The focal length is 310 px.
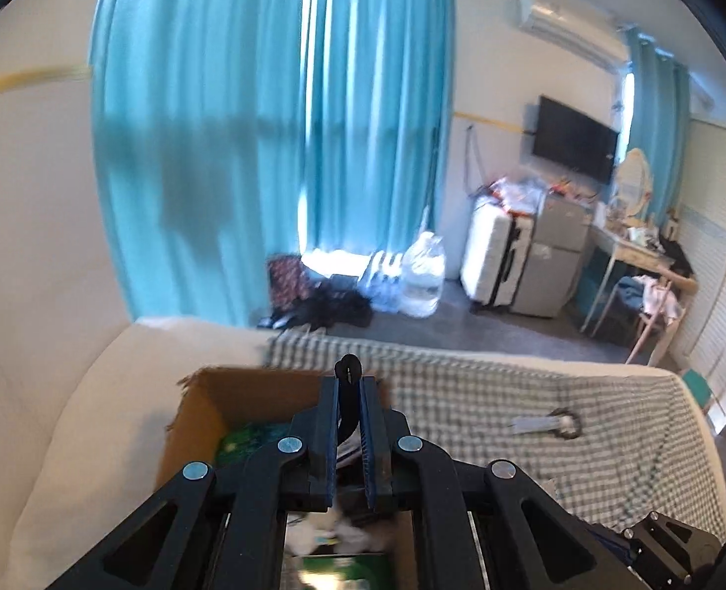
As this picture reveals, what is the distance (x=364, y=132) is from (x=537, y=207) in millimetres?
1150

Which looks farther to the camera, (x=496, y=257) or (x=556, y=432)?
(x=496, y=257)

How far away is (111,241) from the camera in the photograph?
0.49 m

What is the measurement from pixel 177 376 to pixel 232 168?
836 millimetres

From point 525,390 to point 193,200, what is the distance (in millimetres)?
939

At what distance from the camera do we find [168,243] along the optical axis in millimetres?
699

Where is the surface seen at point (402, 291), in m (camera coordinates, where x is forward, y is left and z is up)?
(1.651, -0.216, 0.022)

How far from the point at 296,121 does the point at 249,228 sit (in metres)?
0.88

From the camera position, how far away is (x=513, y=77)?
4.521 ft

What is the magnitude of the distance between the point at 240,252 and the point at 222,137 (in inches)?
18.71

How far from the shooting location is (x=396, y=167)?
6.058 feet

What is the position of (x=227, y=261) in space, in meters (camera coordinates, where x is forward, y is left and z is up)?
(1.025, 0.493, 0.126)

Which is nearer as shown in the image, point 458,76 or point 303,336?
point 303,336

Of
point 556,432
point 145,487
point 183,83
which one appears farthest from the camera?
point 183,83

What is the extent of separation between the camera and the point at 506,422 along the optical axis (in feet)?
1.40

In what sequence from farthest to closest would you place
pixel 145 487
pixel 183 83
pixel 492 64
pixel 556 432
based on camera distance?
pixel 492 64 > pixel 183 83 > pixel 556 432 > pixel 145 487

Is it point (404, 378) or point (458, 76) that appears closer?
point (404, 378)

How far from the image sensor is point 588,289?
1760mm

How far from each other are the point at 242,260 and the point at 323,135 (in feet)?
3.57

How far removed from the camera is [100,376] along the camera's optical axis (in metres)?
0.39

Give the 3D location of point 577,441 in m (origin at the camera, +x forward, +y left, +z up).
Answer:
(0.382, -0.377, -0.246)

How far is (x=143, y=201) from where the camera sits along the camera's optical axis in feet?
1.87

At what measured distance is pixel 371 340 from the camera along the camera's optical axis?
4.969ft
